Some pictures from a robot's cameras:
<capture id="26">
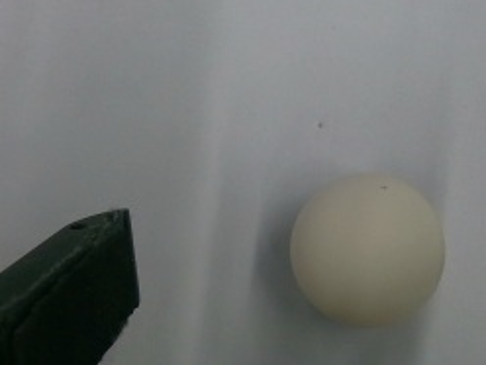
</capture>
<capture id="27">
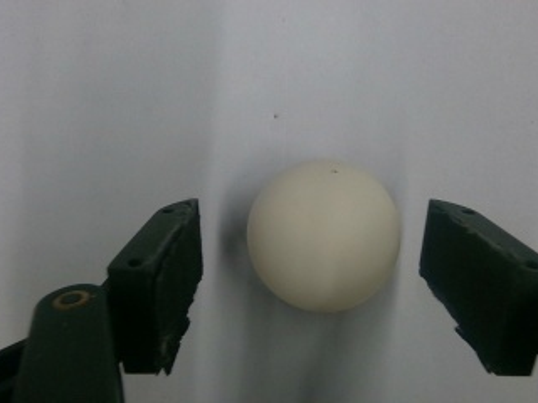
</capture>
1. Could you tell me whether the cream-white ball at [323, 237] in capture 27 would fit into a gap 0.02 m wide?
no
